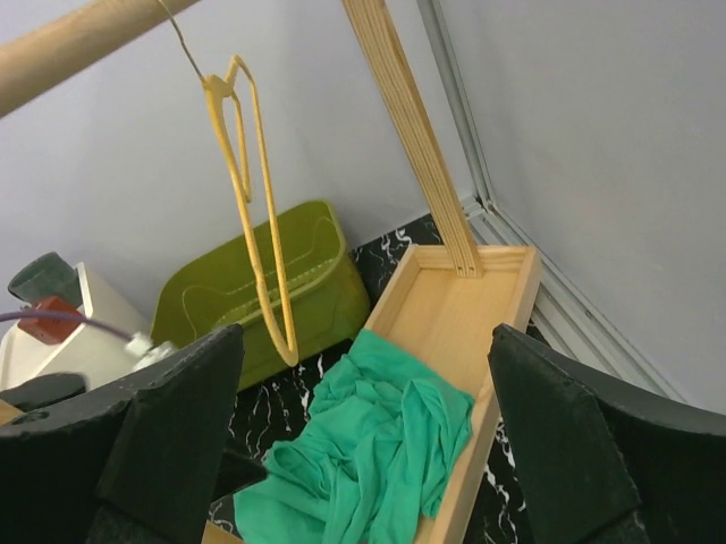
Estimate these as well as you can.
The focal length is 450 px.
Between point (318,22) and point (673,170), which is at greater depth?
Point (318,22).
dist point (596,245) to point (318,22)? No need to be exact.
57 cm.
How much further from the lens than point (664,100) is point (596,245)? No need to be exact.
23 cm.
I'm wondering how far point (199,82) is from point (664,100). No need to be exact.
68 cm.
